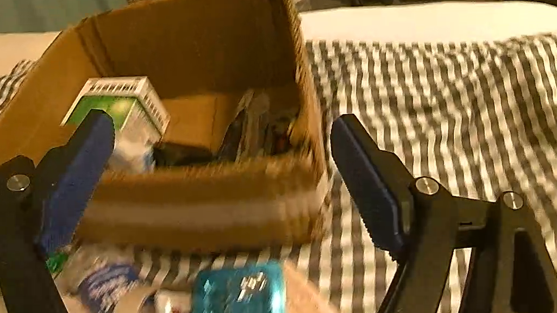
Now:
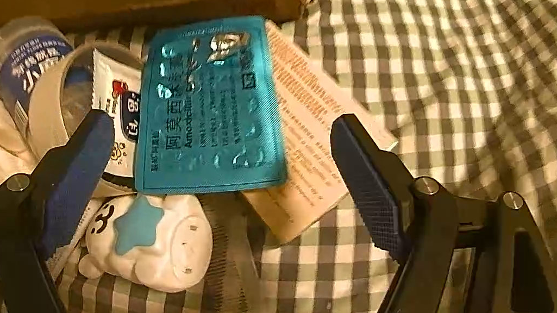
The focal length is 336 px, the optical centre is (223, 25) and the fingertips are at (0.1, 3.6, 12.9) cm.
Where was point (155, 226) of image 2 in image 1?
out of view
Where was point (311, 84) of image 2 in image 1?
[313, 310]
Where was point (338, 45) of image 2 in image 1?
[345, 264]
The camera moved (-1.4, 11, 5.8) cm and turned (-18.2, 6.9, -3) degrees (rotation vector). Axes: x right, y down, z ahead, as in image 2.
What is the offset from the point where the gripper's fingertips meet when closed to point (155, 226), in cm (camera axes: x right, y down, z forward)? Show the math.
In image 1: out of view, so can't triangulate
Estimated depth: about 11.8 cm
Right of the camera: about -2.8 cm
Down from the camera: about 8.2 cm
From the fingertips = (right, down, depth) - fingertips = (-2.8, 8.2, 11.8) - (0.1, 3.6, 12.9) = (-2.9, 4.6, -1.1) cm
Between the fingers? no
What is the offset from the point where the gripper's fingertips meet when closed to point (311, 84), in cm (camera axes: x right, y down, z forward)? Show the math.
In image 1: (313, 310)
Lens distortion: too large to triangulate
Estimated depth: about 16.8 cm
Right of the camera = (x - centre x) * depth / focal length = (311 - 223) * 16.8 / 336 = 4.4 cm
Down from the camera = (y - centre y) * depth / focal length = (84 - 25) * 16.8 / 336 = 3.0 cm
From the fingertips = (right, down, depth) - fingertips = (4.4, 3.0, 16.8) - (0.1, 3.6, 12.9) = (4.3, -0.6, 3.9) cm
Between the fingers? no
